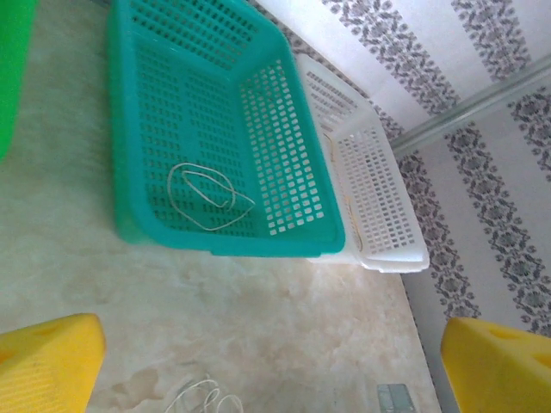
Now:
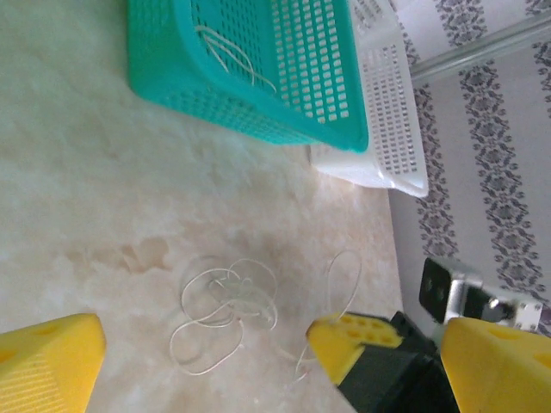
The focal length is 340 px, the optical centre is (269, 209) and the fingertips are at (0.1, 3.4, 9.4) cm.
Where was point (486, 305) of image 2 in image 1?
out of view
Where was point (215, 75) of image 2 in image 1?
[172, 241]
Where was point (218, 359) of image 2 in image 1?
out of view
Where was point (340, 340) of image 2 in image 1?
out of view
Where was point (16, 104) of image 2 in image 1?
[19, 278]
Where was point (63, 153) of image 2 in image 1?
[58, 310]
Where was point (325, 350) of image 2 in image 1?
out of view
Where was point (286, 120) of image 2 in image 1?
[247, 252]
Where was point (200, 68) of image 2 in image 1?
[158, 239]
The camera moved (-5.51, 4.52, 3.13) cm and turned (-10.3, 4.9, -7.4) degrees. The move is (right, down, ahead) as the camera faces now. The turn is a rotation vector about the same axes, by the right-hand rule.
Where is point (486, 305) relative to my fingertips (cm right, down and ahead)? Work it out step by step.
Same point in image 1: out of view, so can't triangulate
Estimated depth ≈ 21.3 cm
Right of the camera ≈ 13.8 cm
Down from the camera ≈ 6.1 cm
Offset = (right, down, depth) - fingertips = (13.8, 6.1, 21.3) - (0.1, 3.4, 9.4) = (13.7, 2.7, 11.9) cm
Would closing now pinch that exact spot? no
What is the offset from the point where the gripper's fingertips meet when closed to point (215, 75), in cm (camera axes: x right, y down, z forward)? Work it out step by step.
Same point in image 1: (172, 241)
Lens distortion: small
Corrected for the turn = (172, 241) rotated by (10.3, -4.9, 7.4) degrees = (140, 165)
Parallax in y = 165 - 75 = 90 px
Pixels from centre = 165 - 209 = -44 px
Depth = (focal length × move down - pixels from centre × move ahead) / parallax = (340 × 4.52 - (-44) × 3.13) / 90 = (1536.8 - (-137.72)) / 90 = 1674.52 / 90 = 18.6 cm
Right of the camera = (x - centre x) × depth / focal length = (215 - 269) × 18.6 / 340 = -3.0 cm
Down from the camera = (y - centre y) × depth / focal length = (75 - 209) × 18.6 / 340 = -7.3 cm
Offset = (right, down, depth) - fingertips = (-3.0, -7.3, 18.6) - (0.1, 3.4, 9.4) = (-3.1, -10.7, 9.2) cm
Would closing now pinch that exact spot? no
